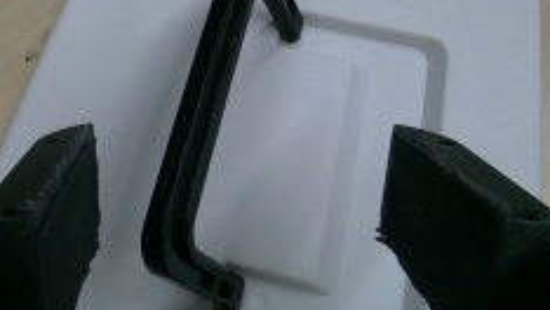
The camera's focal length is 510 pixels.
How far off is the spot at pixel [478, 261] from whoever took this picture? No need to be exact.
About 8 cm from the camera.
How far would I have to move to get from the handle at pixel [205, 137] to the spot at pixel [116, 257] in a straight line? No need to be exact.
About 5 cm apart.
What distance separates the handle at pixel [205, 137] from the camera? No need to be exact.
Maybe 13 cm.
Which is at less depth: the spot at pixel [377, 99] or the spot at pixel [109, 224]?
The nearer one is the spot at pixel [109, 224].
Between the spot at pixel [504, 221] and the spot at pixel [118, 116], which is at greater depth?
My answer is the spot at pixel [118, 116].
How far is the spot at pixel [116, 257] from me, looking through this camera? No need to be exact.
It's 16 cm away.
